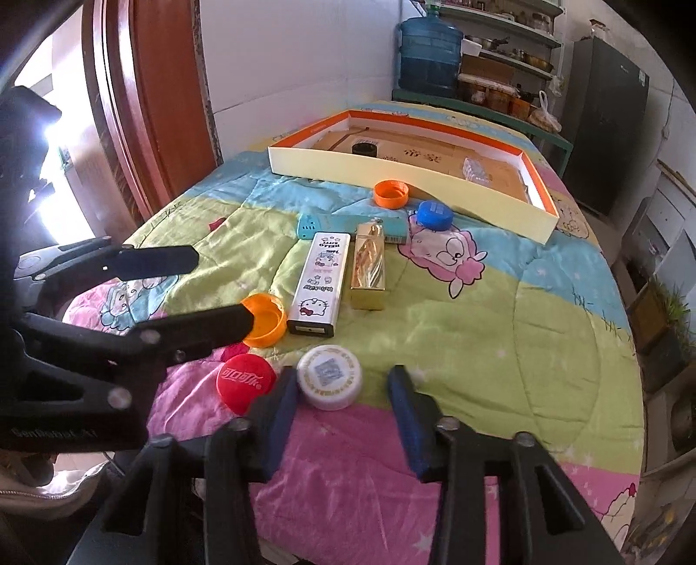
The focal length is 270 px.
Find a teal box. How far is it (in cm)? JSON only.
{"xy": [344, 224], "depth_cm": 18.9}
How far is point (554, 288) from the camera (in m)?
0.165
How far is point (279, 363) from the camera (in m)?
0.133
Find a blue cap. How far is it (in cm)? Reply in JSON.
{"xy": [434, 214], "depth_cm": 19.6}
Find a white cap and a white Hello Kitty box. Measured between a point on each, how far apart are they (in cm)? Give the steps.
White cap: pixel (329, 376), depth ≈ 11.5 cm
White Hello Kitty box: pixel (320, 285), depth ≈ 15.2 cm
Gap in the image plane ≈ 4.3 cm
Depth gap = 15.2 − 11.5 = 3.7 cm
Total distance = √(gap in the image plane² + depth gap²) = √(4.3² + 3.7²) = 5.7 cm
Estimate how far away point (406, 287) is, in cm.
16.4
